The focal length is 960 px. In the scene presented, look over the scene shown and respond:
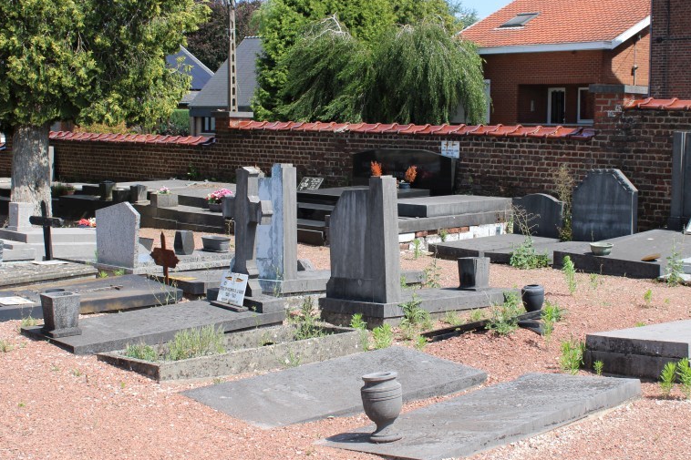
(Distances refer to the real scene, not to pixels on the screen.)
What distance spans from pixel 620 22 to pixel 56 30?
20.2m

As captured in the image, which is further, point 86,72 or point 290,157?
point 290,157

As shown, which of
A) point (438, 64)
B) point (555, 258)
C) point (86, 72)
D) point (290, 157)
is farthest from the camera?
point (438, 64)

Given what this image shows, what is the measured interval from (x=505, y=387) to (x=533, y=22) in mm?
27711

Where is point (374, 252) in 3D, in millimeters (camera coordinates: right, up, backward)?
(258, -204, -8599)

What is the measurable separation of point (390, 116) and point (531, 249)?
1384 cm

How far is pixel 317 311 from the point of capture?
9.32 meters

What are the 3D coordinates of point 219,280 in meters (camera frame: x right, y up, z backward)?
(-1.33, -0.53, -10.20)

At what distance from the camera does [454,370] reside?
6795 millimetres

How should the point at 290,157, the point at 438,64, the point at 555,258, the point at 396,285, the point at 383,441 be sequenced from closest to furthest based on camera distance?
the point at 383,441 < the point at 396,285 < the point at 555,258 < the point at 290,157 < the point at 438,64

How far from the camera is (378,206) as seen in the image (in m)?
8.53

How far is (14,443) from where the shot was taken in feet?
17.7

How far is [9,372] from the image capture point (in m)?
6.95

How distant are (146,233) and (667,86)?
15.1 m

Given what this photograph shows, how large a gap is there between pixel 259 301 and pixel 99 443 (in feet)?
11.0

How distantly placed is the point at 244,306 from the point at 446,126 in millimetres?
9962

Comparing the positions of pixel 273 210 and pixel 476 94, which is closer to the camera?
pixel 273 210

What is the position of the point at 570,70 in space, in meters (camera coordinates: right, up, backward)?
(7.13, 5.06, -30.22)

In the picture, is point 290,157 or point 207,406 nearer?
point 207,406

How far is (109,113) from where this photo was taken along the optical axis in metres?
15.6

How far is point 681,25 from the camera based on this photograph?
2458 centimetres

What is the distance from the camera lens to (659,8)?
24892 mm

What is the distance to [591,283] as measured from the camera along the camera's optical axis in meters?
10.4
